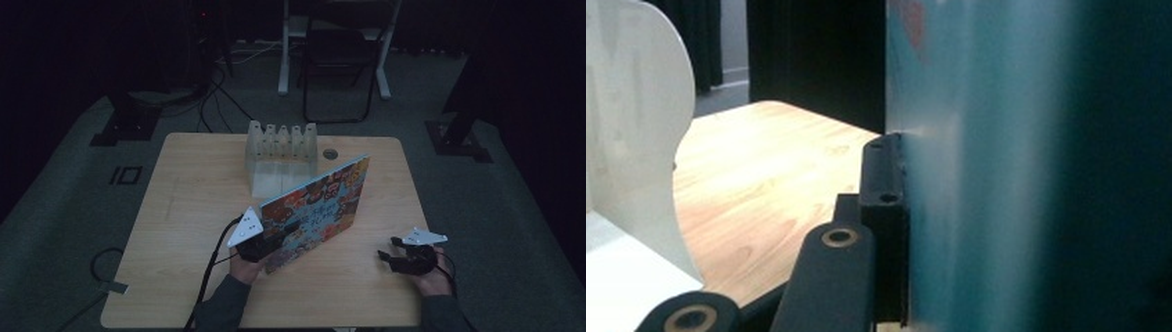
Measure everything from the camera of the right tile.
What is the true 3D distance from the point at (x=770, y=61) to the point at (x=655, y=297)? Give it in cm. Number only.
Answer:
130
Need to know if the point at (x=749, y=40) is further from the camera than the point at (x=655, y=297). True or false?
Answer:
True.
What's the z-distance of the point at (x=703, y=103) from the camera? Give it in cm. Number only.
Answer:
244
